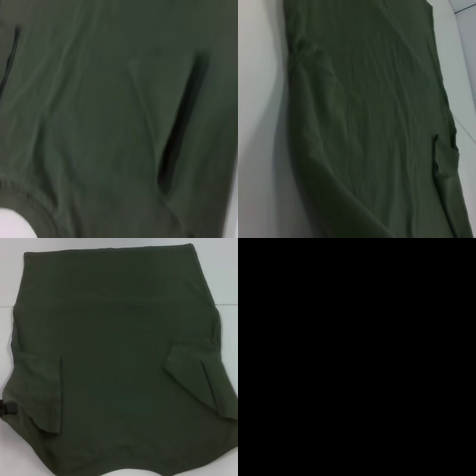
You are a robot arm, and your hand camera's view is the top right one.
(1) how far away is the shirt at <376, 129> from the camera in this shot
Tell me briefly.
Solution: About 0.352 m from the camera.
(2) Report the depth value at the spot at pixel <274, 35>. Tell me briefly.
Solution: The spot at pixel <274, 35> sits about 0.243 m away.
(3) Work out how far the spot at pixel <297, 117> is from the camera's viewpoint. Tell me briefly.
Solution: I'd estimate 0.235 m.
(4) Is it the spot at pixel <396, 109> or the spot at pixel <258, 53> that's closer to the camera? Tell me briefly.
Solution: That would be the spot at pixel <258, 53>.
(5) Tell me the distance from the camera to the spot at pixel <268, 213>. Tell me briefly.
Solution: 0.192 m, roughly.
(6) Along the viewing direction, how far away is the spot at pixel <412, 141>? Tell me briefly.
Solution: The spot at pixel <412, 141> sits about 0.443 m away.
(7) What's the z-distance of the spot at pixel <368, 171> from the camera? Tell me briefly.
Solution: The depth is 0.309 m.
